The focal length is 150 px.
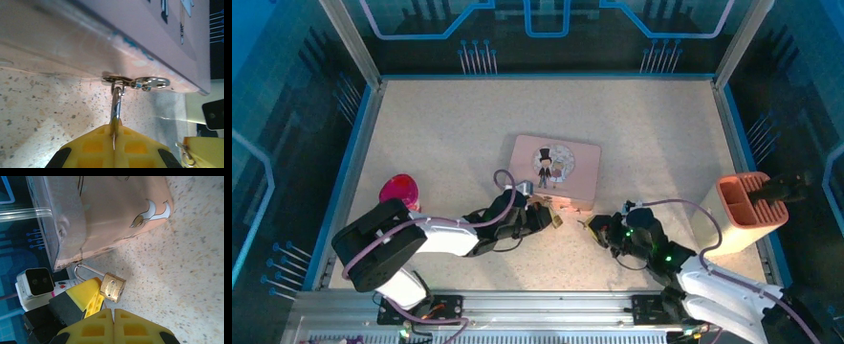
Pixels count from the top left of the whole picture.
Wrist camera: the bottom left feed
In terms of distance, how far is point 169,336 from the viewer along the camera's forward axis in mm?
59

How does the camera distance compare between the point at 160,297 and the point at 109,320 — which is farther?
the point at 160,297

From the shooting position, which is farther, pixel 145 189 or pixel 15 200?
pixel 15 200

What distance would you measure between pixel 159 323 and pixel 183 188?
13.6cm

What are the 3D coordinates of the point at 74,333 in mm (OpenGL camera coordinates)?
(-17, -32, -63)

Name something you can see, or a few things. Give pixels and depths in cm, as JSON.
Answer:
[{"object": "brass padlock", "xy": [113, 286], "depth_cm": 16.5}]

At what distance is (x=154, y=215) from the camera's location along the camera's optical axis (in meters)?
0.105

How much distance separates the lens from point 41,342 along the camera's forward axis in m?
0.162

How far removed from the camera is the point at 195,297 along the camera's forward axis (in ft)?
0.369

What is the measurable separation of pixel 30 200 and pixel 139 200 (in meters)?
0.839

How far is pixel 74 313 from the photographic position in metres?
0.166

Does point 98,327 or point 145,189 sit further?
point 145,189

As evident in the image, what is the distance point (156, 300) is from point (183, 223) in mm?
87

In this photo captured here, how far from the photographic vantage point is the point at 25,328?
0.584ft

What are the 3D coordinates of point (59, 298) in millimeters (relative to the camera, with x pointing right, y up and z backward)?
(-65, -48, -178)

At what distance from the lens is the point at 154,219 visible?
10.8 cm

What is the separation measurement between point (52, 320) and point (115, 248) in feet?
0.426

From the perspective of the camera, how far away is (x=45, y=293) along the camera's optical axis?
0.716ft
